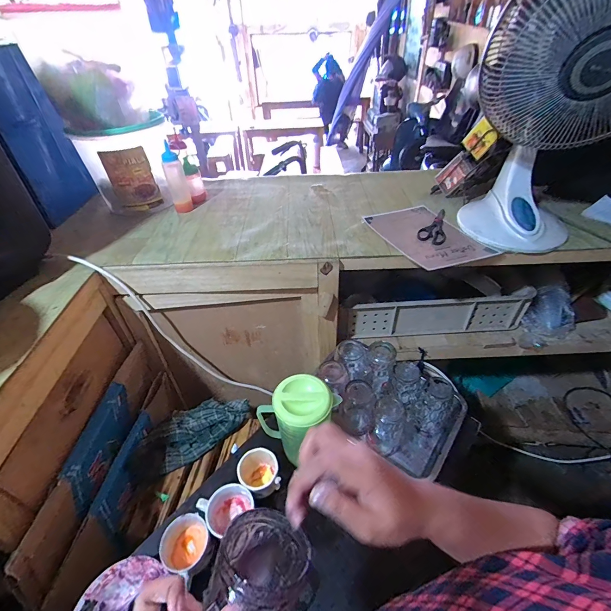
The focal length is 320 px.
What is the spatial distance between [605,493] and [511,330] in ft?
2.165

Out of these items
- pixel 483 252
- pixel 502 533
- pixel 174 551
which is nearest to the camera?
pixel 502 533

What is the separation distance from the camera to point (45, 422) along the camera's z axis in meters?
0.614

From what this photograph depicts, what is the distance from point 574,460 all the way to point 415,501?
1.513 meters

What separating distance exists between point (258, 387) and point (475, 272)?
0.790 metres

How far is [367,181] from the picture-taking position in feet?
3.698

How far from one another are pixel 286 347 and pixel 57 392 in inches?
22.41

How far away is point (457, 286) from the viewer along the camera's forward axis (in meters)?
1.068

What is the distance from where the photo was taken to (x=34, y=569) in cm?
52.4

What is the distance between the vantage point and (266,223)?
0.919m

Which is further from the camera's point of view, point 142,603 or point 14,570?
point 14,570

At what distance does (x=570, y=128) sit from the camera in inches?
26.59

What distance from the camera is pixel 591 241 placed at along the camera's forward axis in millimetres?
839

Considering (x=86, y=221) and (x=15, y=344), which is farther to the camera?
(x=86, y=221)

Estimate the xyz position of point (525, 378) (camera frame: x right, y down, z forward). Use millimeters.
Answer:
(1079, 360, 1594)

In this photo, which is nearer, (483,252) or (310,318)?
(483,252)

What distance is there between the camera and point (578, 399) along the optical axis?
4.818ft

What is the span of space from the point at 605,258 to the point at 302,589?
1.036 meters

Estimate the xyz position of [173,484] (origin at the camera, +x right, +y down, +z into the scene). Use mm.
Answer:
(-324, 442, 799)

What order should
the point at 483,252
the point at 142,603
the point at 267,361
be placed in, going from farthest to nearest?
the point at 267,361 > the point at 483,252 > the point at 142,603

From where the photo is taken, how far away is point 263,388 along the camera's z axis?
3.584ft

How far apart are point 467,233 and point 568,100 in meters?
0.313

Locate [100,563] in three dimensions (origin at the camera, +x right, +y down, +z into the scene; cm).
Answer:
(-41.4, 52.2, 65.6)
